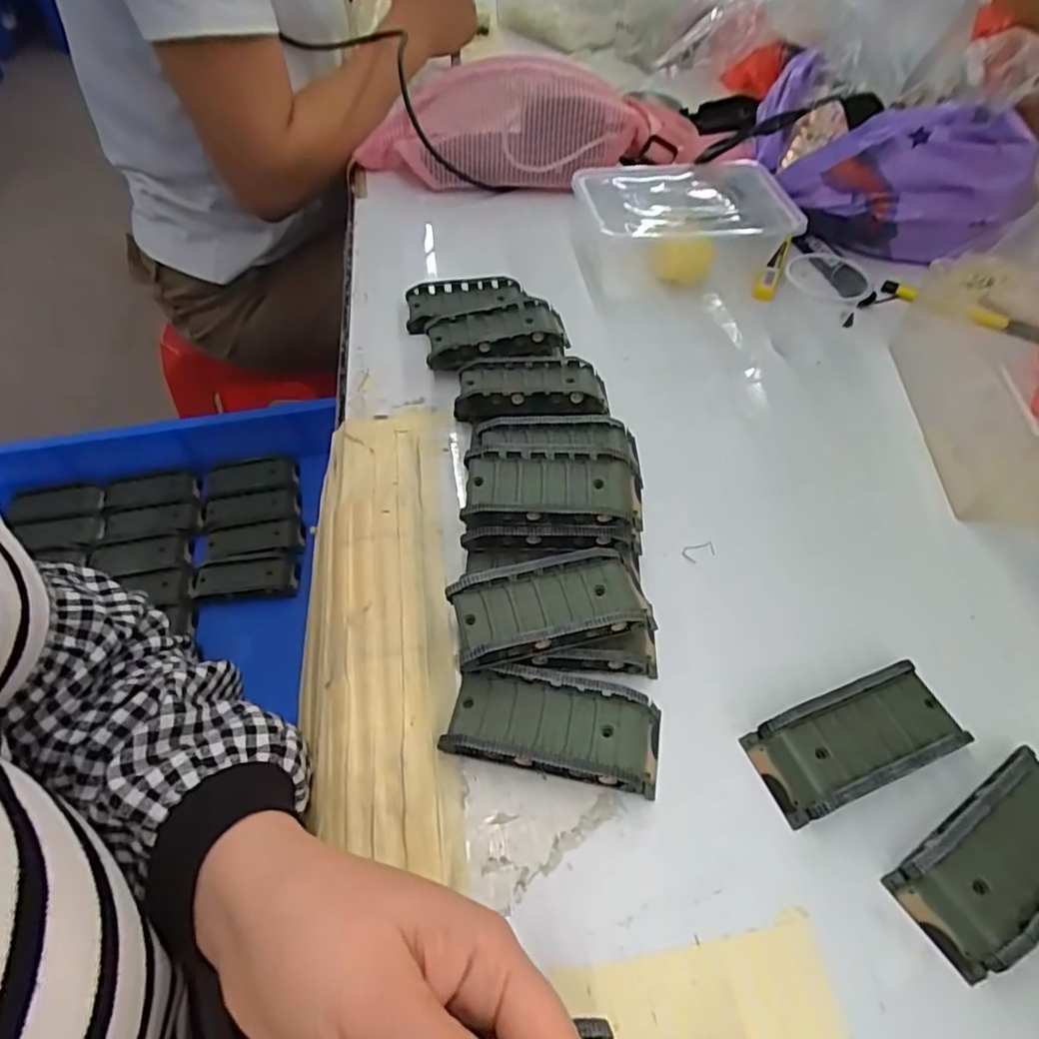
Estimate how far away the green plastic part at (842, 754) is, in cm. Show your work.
Endpoints: (765, 784), (935, 698)
Actual span ~ 8.9 cm
Apparent span = sqrt((935 - 765)**2 + (784 - 698)**2) = 191 px
Focal length ~ 630 px
Depth = focal length * actual span / apparent span = 630 * 8.9 / 191 = 29.4 cm
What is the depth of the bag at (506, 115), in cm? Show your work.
Endpoints: (359, 147), (702, 147)
Actual span ~ 33.1 cm
Apparent span = 702 - 359 = 343 px
Depth = focal length * actual span / apparent span = 630 * 33.1 / 343 = 60.8 cm
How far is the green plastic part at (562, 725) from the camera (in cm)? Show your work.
Endpoints: (456, 701), (658, 747)
Actual span ~ 9.7 cm
Apparent span = sqrt((658 - 456)**2 + (747 - 701)**2) = 207 px
Depth = focal length * actual span / apparent span = 630 * 9.7 / 207 = 29.5 cm
